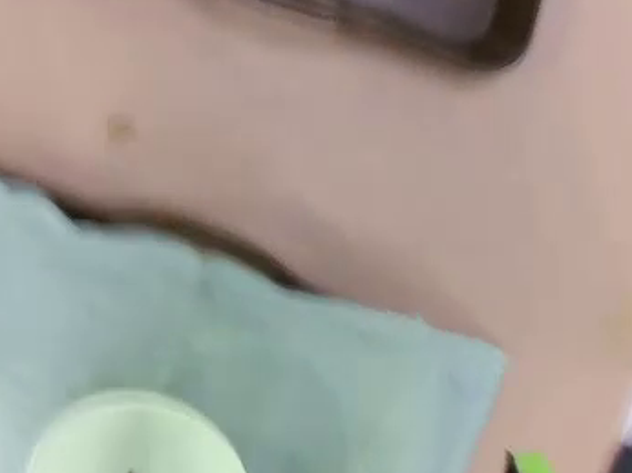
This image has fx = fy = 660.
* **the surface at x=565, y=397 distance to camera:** 392mm
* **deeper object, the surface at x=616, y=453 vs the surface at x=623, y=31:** The surface at x=616, y=453
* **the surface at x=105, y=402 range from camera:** 299mm
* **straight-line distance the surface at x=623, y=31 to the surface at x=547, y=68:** 69mm
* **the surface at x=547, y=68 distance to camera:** 384mm
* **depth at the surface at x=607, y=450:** 398mm
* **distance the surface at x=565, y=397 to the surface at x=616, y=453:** 223mm
